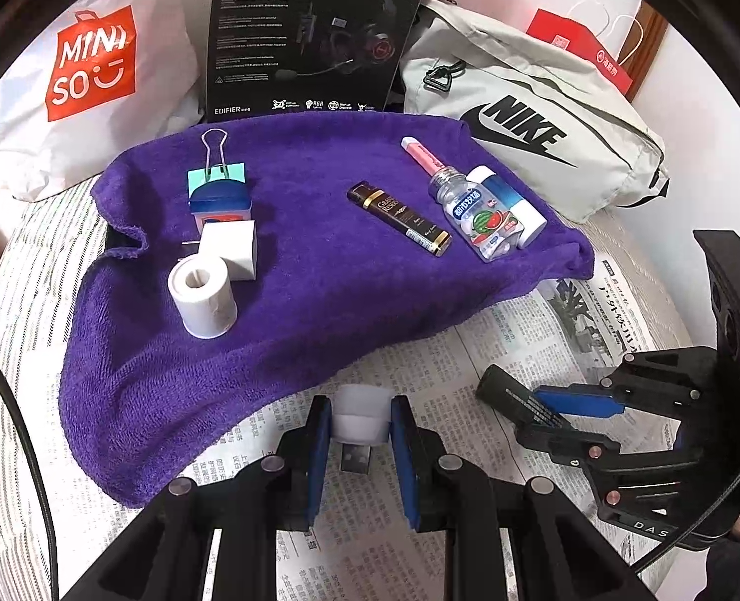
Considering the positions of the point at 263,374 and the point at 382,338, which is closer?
the point at 263,374

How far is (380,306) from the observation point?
132 millimetres

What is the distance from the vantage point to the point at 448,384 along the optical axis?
159mm

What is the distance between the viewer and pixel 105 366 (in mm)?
83

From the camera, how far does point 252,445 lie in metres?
0.12

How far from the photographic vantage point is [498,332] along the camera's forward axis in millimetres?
188

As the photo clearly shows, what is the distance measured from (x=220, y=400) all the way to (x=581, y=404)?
0.19 m

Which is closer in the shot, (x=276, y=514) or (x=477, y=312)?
(x=276, y=514)

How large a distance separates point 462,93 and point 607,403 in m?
0.34

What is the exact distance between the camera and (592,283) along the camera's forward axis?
257mm

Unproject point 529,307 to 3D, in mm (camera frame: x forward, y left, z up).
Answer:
(210, -121, -3)

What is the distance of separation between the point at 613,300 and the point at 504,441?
22.9 centimetres

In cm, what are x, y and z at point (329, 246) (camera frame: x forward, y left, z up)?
(18.8, 2.5, 3.4)

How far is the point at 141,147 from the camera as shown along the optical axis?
169 millimetres

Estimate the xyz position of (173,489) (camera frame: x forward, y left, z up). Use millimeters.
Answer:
(56, 51, -48)

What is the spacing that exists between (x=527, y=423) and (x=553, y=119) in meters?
0.33

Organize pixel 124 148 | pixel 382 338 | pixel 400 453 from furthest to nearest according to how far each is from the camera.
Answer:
pixel 124 148 → pixel 382 338 → pixel 400 453

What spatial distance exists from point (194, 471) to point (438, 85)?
0.41 m

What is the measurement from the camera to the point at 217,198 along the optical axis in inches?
5.75

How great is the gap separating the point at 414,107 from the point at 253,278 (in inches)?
12.47

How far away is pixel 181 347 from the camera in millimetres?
124

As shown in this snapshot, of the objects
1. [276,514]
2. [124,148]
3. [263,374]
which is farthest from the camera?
[124,148]
